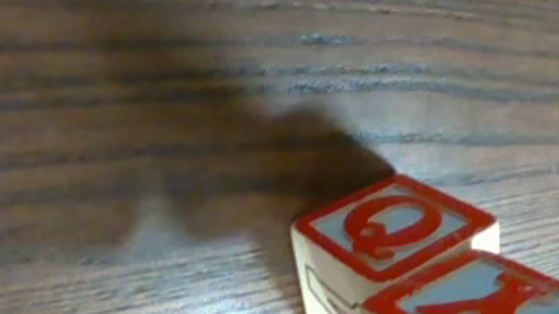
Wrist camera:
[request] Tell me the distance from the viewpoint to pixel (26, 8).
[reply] About 88 mm.
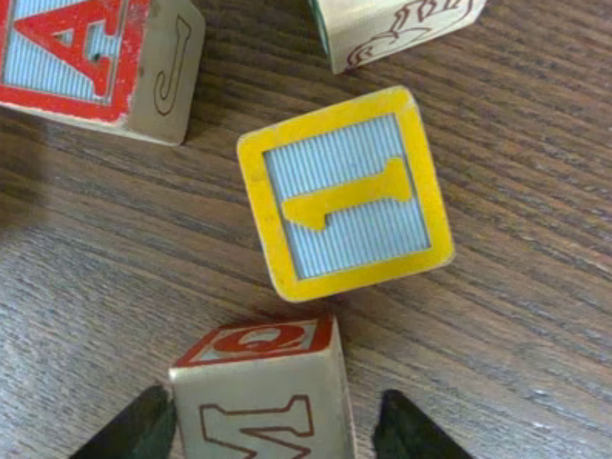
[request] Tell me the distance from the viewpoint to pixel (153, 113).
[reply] About 95 mm.
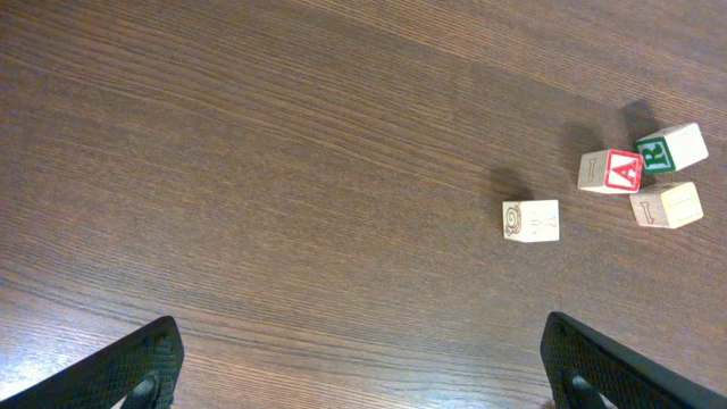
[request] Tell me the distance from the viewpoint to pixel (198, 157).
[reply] About 275 mm.
